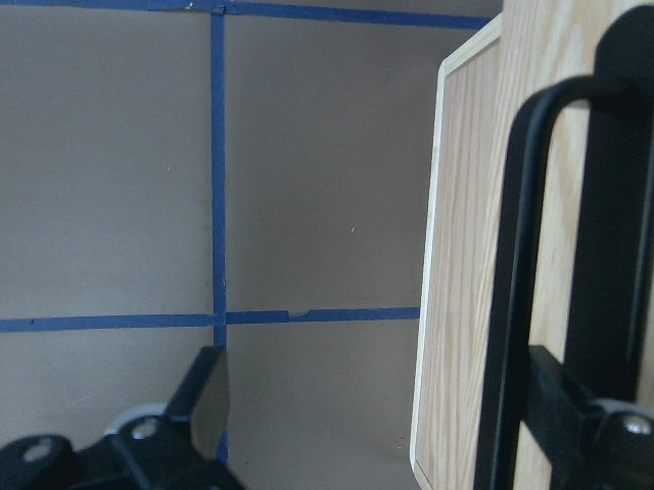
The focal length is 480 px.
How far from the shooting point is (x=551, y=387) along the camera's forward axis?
0.119 meters

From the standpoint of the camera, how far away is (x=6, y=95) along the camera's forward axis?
344 mm

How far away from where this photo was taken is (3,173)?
0.348m

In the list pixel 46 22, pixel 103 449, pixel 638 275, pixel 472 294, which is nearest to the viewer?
pixel 103 449

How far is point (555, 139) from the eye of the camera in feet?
0.663

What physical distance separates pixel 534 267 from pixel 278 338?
28.3cm

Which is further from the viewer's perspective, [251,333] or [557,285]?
[251,333]

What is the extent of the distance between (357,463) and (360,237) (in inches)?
7.58

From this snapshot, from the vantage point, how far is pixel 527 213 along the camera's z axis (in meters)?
0.128

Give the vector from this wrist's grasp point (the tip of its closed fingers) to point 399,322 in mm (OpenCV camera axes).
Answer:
(41, 27, 238)

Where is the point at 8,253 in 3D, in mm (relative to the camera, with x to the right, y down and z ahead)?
(-243, 8, 354)

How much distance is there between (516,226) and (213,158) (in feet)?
0.927

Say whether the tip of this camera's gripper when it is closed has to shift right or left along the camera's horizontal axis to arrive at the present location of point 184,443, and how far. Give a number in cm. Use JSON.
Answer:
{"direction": "left", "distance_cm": 4.2}

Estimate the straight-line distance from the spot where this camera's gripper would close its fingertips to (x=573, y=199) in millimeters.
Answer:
103

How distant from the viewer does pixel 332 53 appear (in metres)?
0.370

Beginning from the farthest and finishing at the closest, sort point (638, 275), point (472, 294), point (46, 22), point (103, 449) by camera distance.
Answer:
point (46, 22)
point (472, 294)
point (638, 275)
point (103, 449)

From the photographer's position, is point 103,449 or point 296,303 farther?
point 296,303

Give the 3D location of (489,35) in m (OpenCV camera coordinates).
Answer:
(0.095, -0.129, 0.294)

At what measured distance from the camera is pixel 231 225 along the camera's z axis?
37.2cm

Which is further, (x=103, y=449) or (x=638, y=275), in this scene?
(x=638, y=275)

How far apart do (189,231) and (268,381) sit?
0.136m

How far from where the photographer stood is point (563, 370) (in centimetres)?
12.5

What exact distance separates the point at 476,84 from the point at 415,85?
81mm

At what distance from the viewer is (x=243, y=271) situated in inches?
14.84

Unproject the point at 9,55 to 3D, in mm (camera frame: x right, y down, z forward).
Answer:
(-234, -135, 341)

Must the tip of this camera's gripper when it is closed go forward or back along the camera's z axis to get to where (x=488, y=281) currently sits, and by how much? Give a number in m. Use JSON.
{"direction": "forward", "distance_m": 0.115}

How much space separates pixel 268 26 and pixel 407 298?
0.240m
